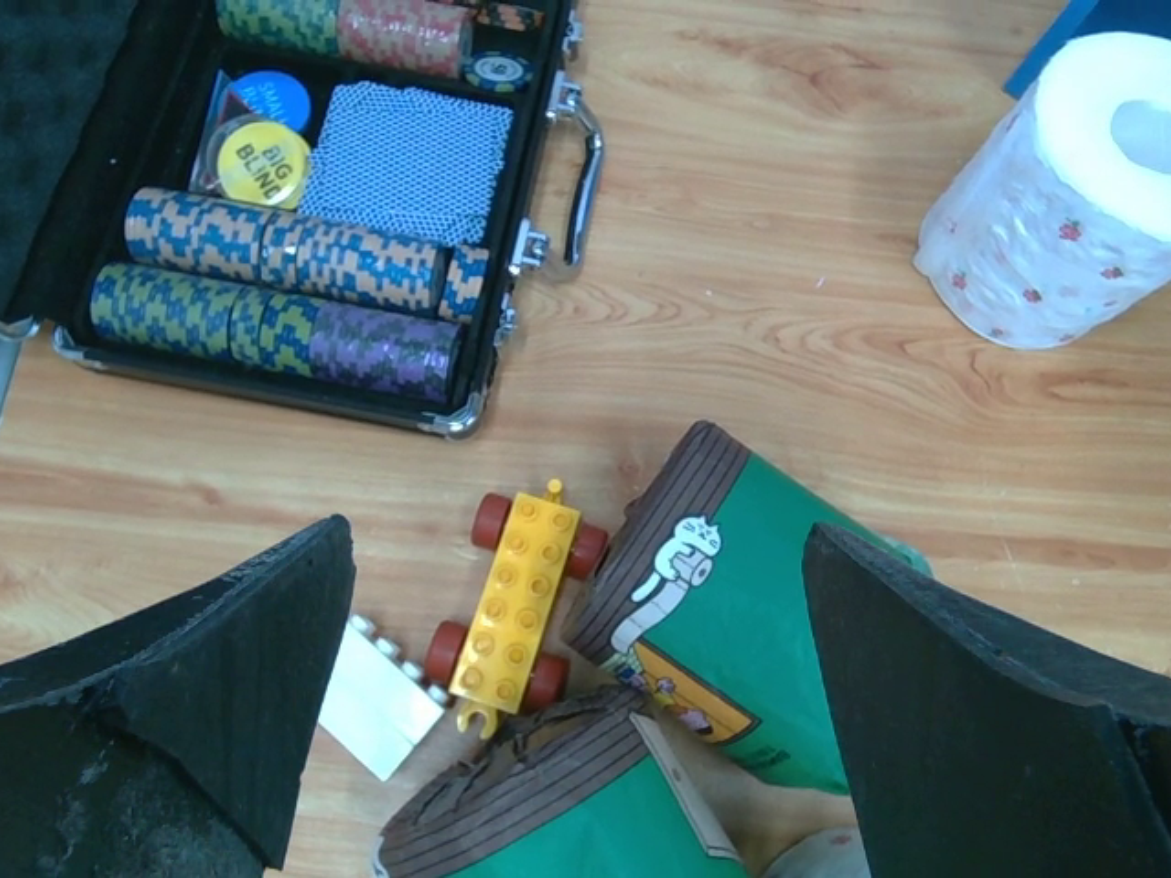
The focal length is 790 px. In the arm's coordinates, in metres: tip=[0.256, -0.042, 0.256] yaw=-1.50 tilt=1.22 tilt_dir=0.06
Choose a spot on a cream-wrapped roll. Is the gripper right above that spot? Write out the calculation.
Cream-wrapped roll: pixel (1117, 182)
Where the gripper would land: (560, 636)
Gap right in the picture ≈ 0.236 m
Gap up in the picture ≈ 0.186 m
Picture right, in the arm's axes = (cos(yaw), sin(yaw)) = (cos(-1.50), sin(-1.50)) = (0.071, -0.997)
Picture up, in the arm's axes = (-sin(yaw), cos(yaw)) = (0.997, 0.071)
Move = gap right · picture right + gap up · picture up = 0.236 · (0.071, -0.997) + 0.186 · (0.997, 0.071) = (0.202, -0.222) m
Target = tip + move = (0.256, -0.042) + (0.202, -0.222) = (0.458, -0.264) m
Distance to move = √(0.202² + (-0.222)²) = 0.300 m
Lined up (within 0.02 m)? 0.300 ≥ 0.02, so no
